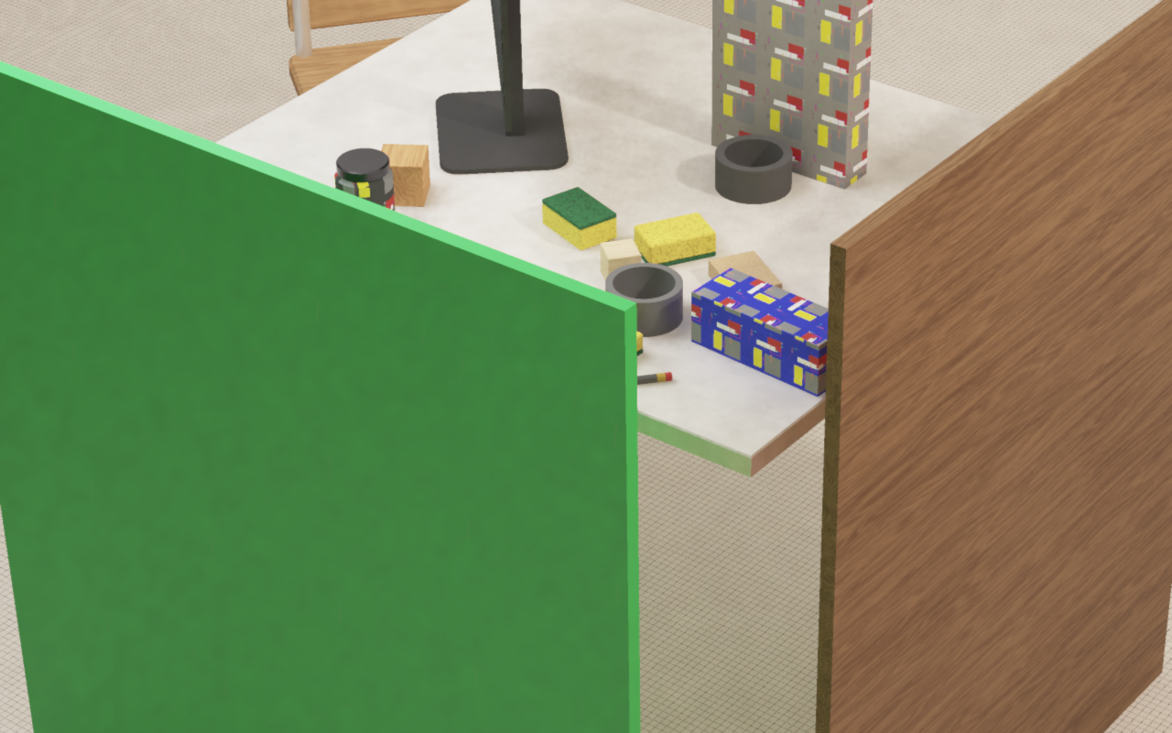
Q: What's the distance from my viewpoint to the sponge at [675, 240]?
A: 3.77m
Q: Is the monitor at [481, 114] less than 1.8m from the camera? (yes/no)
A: no
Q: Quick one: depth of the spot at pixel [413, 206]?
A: 3.92m
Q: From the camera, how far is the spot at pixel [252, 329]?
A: 3.48m
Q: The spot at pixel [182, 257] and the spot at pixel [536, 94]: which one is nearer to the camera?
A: the spot at pixel [182, 257]
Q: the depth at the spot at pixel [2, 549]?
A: 4.67m
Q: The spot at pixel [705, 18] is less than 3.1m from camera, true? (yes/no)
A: no
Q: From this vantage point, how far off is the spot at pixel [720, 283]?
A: 3.61m
